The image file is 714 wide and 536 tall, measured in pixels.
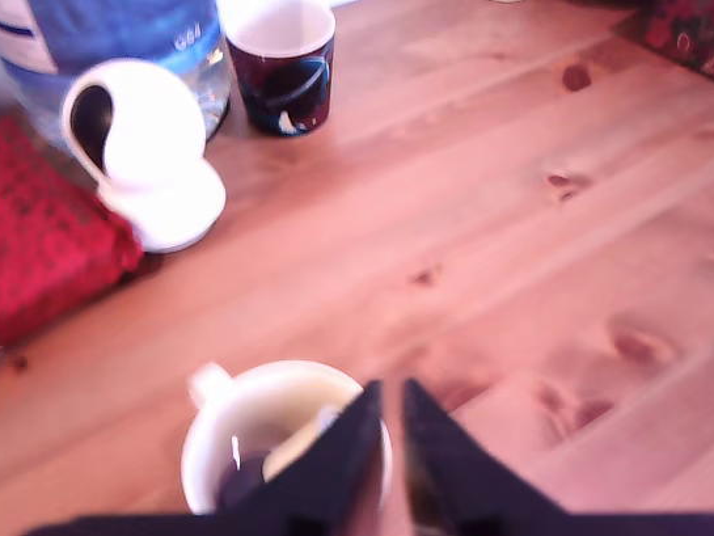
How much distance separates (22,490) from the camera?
311 mm

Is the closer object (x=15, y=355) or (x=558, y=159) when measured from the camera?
(x=15, y=355)

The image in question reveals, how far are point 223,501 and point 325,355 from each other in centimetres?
12.3

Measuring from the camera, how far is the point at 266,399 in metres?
0.269

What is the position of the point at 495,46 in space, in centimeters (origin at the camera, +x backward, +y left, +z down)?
(-57.8, -13.6, -21.7)

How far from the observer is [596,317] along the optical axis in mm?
381

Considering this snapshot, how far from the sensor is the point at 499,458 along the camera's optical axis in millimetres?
323

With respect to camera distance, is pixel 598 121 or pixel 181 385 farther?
pixel 598 121

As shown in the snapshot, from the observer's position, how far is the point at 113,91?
1.119 ft

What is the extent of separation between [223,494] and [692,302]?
12.48 inches

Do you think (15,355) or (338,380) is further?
(15,355)

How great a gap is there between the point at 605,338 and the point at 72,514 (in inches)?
12.54

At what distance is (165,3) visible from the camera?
373 millimetres

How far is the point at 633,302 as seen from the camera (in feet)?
1.273

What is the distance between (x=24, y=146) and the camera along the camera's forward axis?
0.403 m

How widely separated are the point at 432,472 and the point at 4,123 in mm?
437

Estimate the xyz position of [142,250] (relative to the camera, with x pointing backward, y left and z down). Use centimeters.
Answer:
(-38.1, 13.7, -1.1)

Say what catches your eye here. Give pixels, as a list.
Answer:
- off-white capsule (295, 442)
